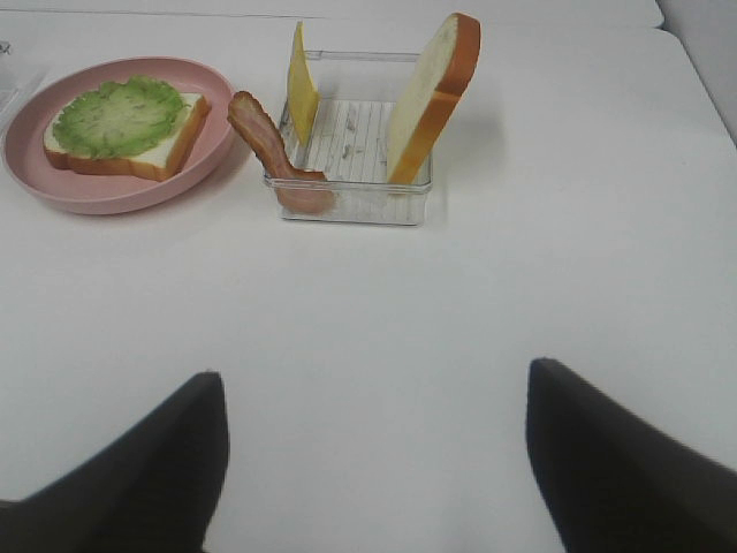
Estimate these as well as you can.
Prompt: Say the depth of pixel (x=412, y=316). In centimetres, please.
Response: 42.2 cm.

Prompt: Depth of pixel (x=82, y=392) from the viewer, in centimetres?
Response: 38.8 cm.

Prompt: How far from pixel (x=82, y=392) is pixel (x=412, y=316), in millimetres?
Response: 231 mm.

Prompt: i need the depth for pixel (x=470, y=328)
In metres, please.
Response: 0.414 m.

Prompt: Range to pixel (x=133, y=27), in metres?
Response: 0.687 m.

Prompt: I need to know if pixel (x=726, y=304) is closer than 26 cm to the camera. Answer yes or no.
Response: No.

